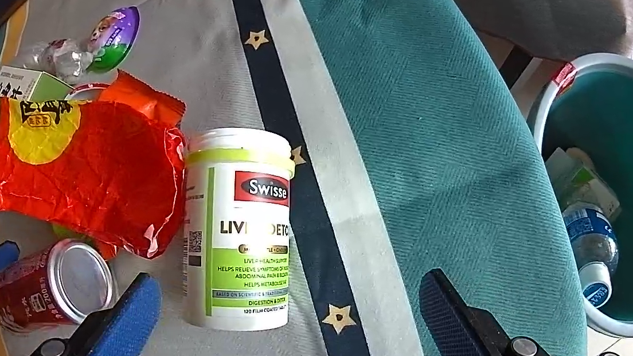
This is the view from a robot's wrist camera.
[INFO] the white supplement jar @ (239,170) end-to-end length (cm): 8.7
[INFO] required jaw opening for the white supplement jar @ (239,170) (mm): 47
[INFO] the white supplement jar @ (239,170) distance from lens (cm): 15.0
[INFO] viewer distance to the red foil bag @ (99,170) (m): 0.176
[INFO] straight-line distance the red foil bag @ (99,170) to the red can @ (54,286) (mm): 73
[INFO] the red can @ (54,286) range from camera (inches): 6.4
